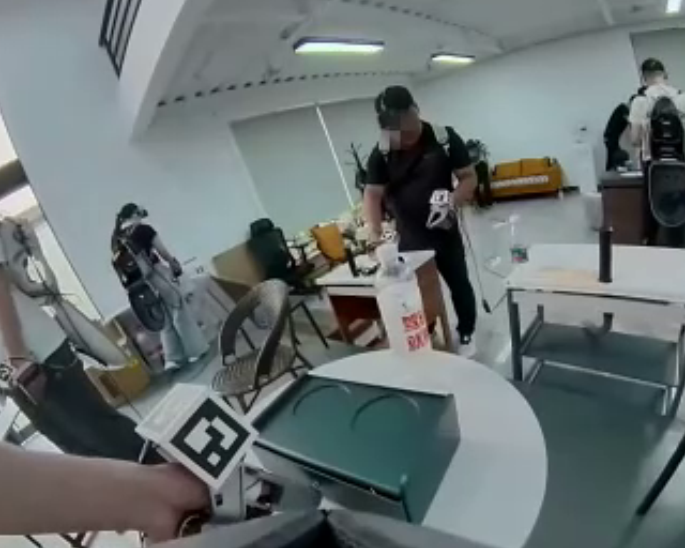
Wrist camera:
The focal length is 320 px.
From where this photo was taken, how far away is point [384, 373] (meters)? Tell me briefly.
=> About 0.55 m.
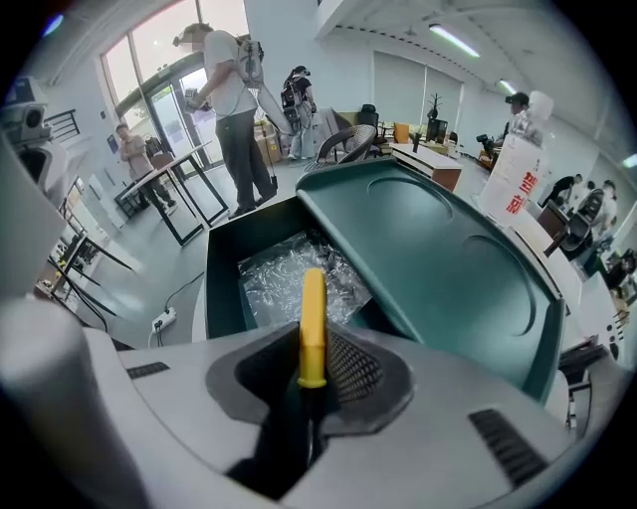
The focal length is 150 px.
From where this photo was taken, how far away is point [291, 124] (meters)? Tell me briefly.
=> About 2.01 m.
